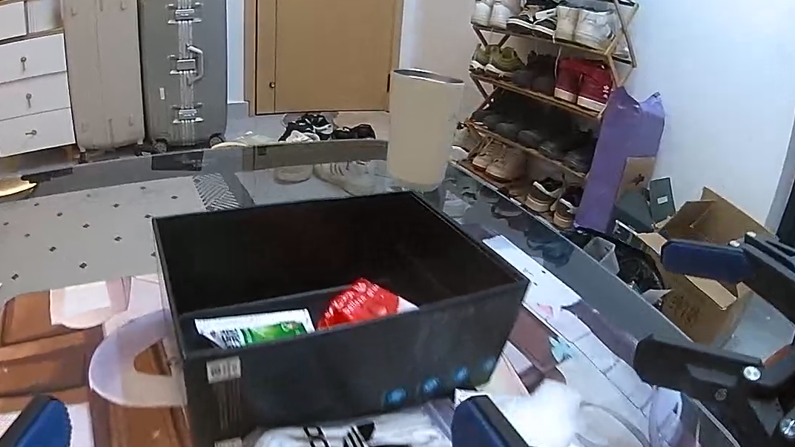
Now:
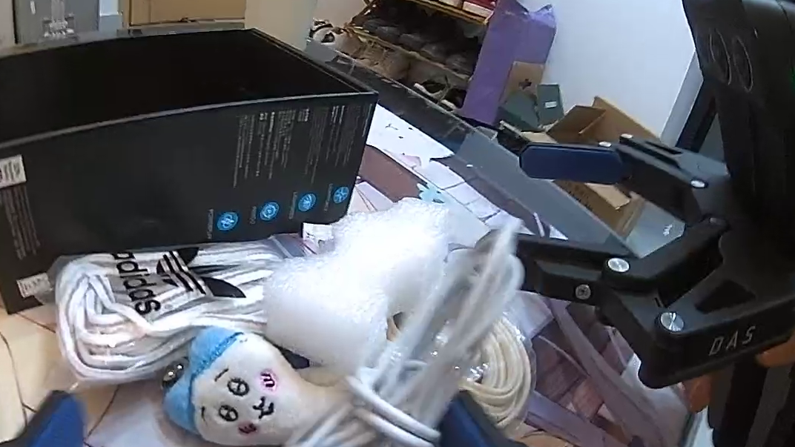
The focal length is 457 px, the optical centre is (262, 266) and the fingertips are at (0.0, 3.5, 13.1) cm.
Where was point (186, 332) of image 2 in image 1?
out of view
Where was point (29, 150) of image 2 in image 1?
[246, 355]
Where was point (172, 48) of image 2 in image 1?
[342, 216]
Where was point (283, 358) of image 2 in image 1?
out of view
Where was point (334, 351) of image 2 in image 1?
out of view
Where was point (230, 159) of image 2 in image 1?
[407, 351]
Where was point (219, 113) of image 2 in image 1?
[403, 317]
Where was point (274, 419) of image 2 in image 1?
out of view
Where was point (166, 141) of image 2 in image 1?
[357, 344]
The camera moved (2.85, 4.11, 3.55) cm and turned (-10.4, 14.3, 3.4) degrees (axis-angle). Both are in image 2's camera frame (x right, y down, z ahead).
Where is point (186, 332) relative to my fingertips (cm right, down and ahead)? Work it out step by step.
Same point in image 1: out of view, so can't triangulate
Depth by eye ≈ 13.9 cm
Right of the camera = (x - centre x) × depth / focal length = (186 - 262) × 13.9 / 457 = -2.3 cm
Down from the camera = (y - centre y) × depth / focal length = (332 - 266) × 13.9 / 457 = 2.0 cm
From the fingertips = (right, down, depth) - fingertips = (-2.3, 2.0, 13.9) - (0.0, 3.5, 13.1) = (-2.3, -1.5, 0.8) cm
Is that point where the fingertips would close? maybe
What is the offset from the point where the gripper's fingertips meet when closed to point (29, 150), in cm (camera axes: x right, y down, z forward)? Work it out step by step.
Same point in image 1: (246, 355)
Lens distortion: too large to triangulate
Depth by eye ≈ 13.1 cm
Right of the camera ≈ -7.6 cm
Down from the camera ≈ -3.8 cm
From the fingertips = (right, down, depth) - fingertips = (-7.6, -3.8, 13.1) - (0.0, 3.5, 13.1) = (-7.6, -7.3, 0.0) cm
Is that point where the fingertips would close? no
